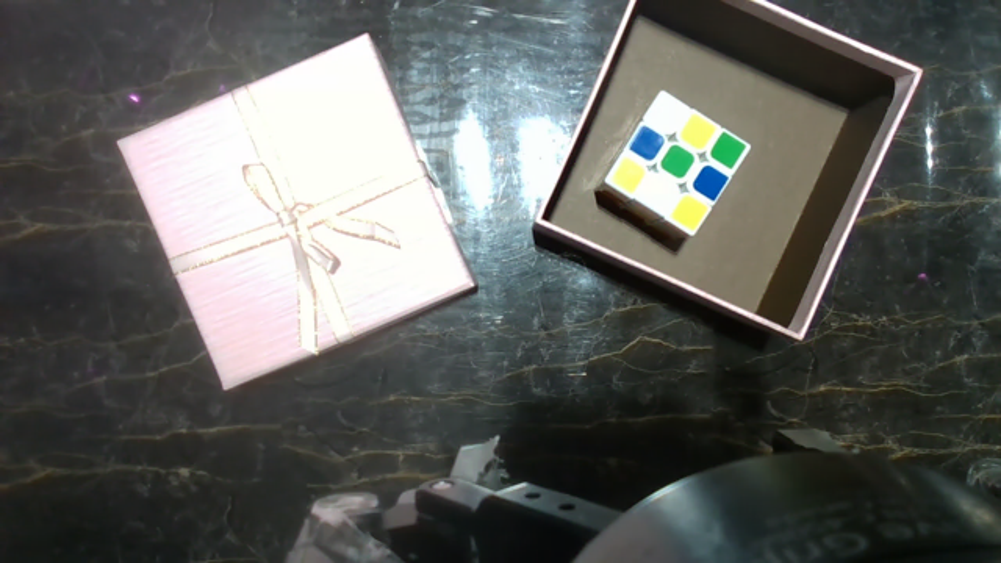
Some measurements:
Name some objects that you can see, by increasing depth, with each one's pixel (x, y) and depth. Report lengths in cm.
rubik's cube: [671, 172]; 36.4 cm
open gift box: [296, 211]; 39.0 cm
open gift box: [820, 110]; 41.9 cm

